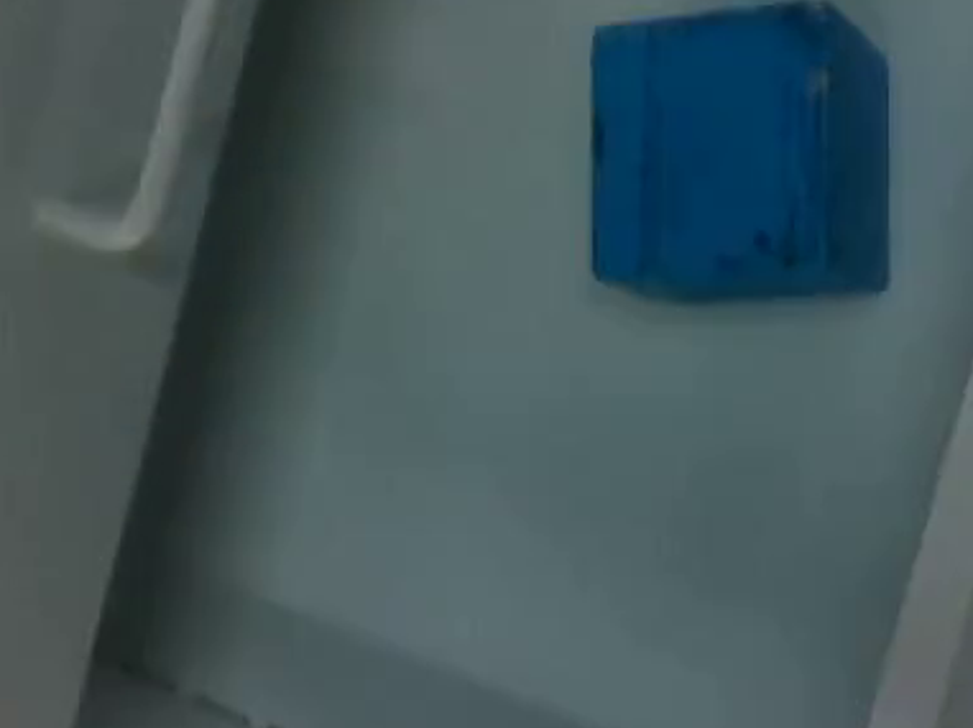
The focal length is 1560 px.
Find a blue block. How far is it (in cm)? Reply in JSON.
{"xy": [739, 118], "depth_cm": 30.8}
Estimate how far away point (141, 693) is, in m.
0.412
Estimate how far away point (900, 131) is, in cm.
34.9
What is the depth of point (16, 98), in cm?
27.6
